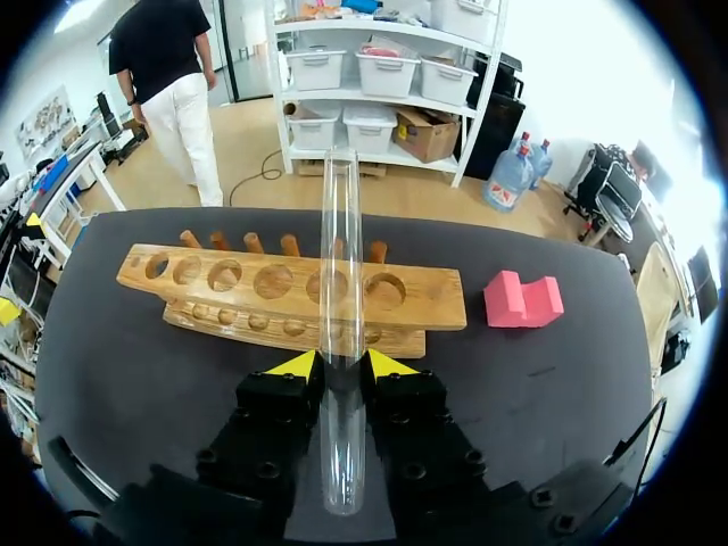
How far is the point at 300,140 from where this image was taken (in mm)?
1343

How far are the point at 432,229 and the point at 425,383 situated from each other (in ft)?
0.708

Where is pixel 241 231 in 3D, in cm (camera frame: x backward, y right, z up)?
(-24.9, -12.0, 3.7)

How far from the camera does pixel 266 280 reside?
0.130 meters

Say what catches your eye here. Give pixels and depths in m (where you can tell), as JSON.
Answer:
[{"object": "wooden rack", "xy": [432, 298], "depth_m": 0.120}, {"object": "pink block", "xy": [523, 300]}, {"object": "test tube", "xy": [342, 286], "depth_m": 0.103}]

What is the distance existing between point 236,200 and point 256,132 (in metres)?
0.983

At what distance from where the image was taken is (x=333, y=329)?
0.096 metres

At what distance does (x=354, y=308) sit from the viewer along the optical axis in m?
0.100

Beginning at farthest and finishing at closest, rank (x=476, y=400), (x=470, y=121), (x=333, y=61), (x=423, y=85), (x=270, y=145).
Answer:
(x=270, y=145) → (x=470, y=121) → (x=423, y=85) → (x=333, y=61) → (x=476, y=400)

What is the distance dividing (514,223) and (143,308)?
1.804 metres

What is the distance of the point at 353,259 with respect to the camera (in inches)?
4.14

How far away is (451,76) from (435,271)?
4.146 feet

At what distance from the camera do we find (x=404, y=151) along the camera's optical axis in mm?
1396

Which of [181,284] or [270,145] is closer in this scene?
[181,284]

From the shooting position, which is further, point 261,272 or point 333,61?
point 333,61

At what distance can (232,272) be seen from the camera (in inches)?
5.21

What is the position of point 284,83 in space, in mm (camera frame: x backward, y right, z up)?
(-1084, -377, 1066)

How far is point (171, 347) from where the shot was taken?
173 millimetres
